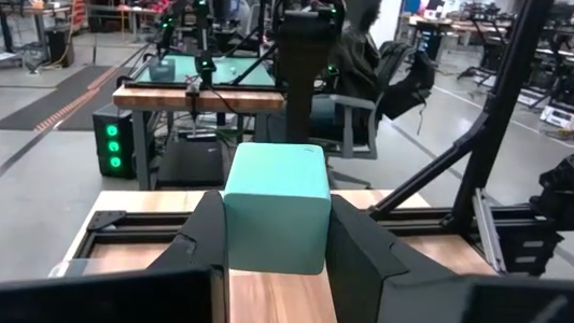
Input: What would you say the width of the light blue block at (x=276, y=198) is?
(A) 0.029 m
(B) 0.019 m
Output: A
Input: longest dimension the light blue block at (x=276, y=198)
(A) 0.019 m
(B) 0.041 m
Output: B
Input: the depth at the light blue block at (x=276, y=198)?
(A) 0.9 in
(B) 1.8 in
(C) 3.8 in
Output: C
